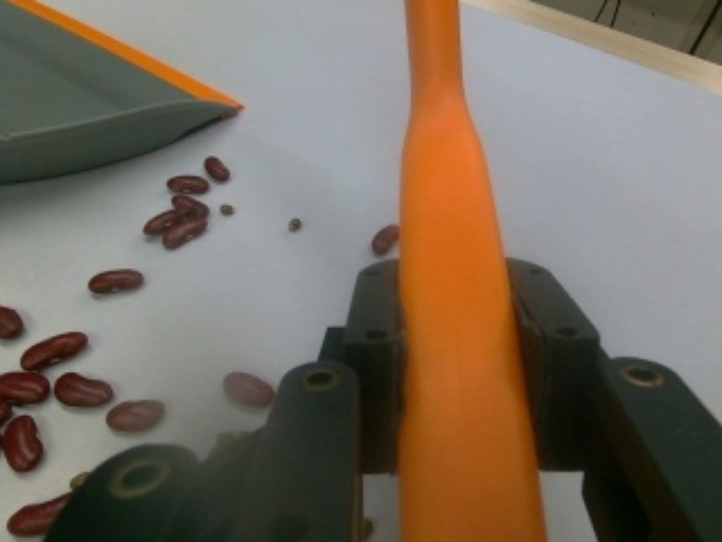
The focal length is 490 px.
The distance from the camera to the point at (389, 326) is 0.079 m.
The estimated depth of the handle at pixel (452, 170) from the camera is 0.094 m.
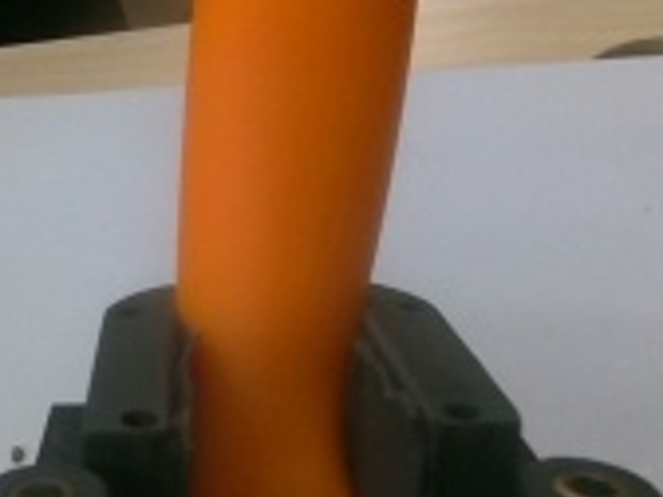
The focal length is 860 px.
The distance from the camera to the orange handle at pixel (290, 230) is 0.083 m.
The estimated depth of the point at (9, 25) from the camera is 1.181 m.
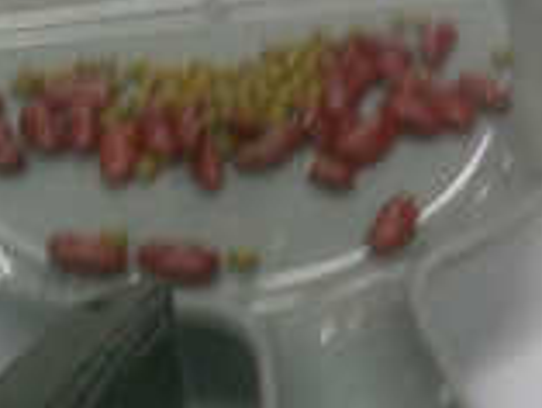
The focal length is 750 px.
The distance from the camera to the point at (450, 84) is 0.190 m.
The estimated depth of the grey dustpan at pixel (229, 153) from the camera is 0.178 m.
